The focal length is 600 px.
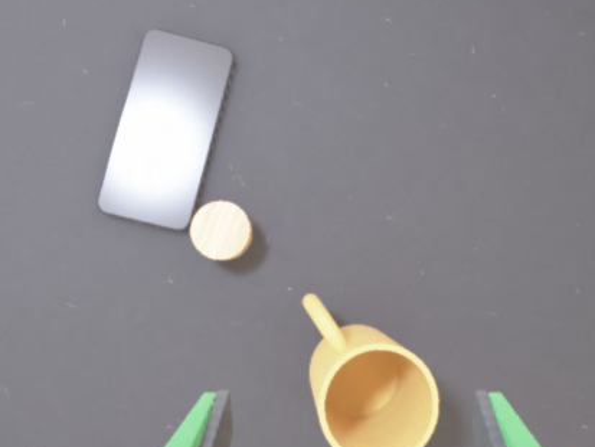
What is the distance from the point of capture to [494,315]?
1.466 ft

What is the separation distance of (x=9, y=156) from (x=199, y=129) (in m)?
0.136

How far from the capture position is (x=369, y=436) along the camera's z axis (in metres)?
0.385

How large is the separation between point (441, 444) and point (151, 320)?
0.231 metres

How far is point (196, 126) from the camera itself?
44.2 cm

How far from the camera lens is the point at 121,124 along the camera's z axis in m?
0.441

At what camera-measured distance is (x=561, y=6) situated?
0.465m

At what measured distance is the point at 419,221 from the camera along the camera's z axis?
0.450 meters

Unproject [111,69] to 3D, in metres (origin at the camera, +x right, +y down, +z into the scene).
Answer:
(-0.136, -0.113, 0.451)

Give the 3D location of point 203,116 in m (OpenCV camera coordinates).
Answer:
(-0.068, -0.078, 0.443)

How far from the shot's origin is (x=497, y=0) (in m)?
0.463

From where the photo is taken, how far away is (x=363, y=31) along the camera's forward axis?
45.9cm

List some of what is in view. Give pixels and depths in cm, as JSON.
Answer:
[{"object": "cylinder", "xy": [221, 231], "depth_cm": 40.7}, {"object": "phone", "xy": [166, 130], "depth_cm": 44.1}, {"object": "mug", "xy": [369, 392], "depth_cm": 43.7}]

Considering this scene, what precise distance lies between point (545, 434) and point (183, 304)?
288 mm
